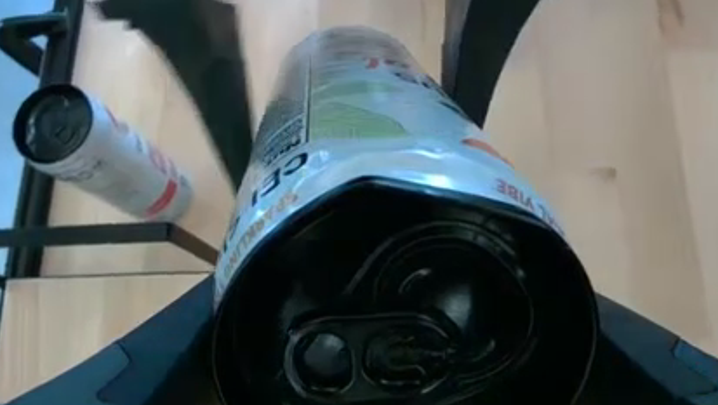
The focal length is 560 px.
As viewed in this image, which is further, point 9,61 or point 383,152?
point 9,61

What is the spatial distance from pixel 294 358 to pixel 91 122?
299mm

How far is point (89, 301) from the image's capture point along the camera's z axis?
41.2cm

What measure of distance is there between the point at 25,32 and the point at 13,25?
0.46 inches

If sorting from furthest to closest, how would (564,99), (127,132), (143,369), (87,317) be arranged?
1. (564,99)
2. (87,317)
3. (127,132)
4. (143,369)

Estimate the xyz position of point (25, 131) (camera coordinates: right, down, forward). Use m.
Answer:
(-0.207, -0.044, 0.330)

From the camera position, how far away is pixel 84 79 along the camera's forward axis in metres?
0.518

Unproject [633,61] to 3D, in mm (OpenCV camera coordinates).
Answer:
(218, -113, 467)

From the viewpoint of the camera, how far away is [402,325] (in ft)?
0.264

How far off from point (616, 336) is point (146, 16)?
0.141 metres

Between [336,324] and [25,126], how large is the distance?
0.330 meters

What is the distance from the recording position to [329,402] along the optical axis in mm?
83

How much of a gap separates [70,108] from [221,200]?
161 millimetres

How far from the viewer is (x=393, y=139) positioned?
0.085m

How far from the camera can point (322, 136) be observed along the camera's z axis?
92mm

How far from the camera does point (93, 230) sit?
282mm

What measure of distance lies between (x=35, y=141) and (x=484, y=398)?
0.333 metres

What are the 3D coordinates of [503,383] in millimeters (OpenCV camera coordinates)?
(21, 26, 83)

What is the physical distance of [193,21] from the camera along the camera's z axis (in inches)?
6.19

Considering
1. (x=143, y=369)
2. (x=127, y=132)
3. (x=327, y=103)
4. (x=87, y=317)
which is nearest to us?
(x=143, y=369)

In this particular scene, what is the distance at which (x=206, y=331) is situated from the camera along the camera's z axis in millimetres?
79

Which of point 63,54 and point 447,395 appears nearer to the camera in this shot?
point 447,395

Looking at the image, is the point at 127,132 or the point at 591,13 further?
the point at 591,13
